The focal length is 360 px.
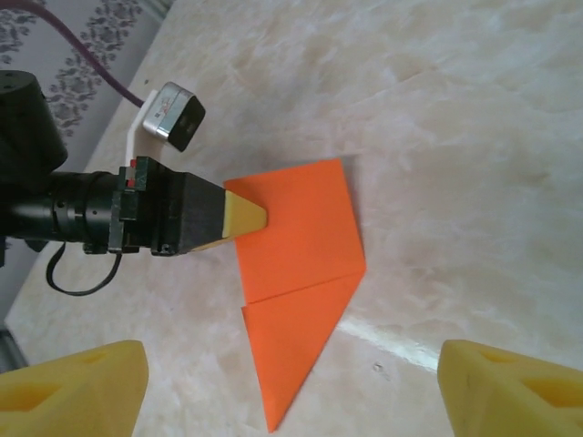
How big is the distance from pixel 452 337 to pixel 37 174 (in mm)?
280

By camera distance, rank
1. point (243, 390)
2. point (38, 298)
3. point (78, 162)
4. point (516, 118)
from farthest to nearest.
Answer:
1. point (78, 162)
2. point (38, 298)
3. point (243, 390)
4. point (516, 118)

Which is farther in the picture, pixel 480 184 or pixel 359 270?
pixel 359 270

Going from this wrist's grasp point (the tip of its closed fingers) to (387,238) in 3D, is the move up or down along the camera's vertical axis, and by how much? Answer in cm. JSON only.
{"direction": "up", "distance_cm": 2.3}

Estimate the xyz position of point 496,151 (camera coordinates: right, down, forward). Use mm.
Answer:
(136, -47, 236)

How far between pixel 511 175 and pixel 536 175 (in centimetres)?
1.3

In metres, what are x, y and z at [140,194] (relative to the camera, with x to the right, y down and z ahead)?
(-0.096, -0.018, 0.226)

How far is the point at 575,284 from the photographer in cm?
18.7

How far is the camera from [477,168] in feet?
0.786

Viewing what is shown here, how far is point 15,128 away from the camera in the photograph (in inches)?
8.20

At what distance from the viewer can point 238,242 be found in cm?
26.9

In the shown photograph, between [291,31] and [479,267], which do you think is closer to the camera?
[479,267]

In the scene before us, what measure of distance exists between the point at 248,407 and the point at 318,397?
62 mm

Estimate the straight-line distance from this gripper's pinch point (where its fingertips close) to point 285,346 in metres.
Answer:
0.173

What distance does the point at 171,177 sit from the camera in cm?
24.6

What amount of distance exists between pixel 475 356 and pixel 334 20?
1.304ft

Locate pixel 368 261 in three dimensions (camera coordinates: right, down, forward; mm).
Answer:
(56, 28, 260)

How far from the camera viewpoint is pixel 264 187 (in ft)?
0.909

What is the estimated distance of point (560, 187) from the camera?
0.681ft

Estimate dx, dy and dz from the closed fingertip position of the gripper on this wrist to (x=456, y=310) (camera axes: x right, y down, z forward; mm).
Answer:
(99, 18, 121)

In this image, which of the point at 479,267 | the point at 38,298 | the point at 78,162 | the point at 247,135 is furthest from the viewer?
the point at 78,162

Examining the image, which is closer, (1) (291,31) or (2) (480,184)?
(2) (480,184)

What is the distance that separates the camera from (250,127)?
0.402 m

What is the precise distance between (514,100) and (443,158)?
5.9cm

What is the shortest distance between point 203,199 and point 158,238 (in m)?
0.041

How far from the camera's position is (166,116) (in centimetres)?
25.0

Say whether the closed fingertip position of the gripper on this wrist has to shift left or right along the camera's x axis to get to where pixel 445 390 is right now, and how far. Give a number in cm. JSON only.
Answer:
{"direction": "right", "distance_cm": 3.8}
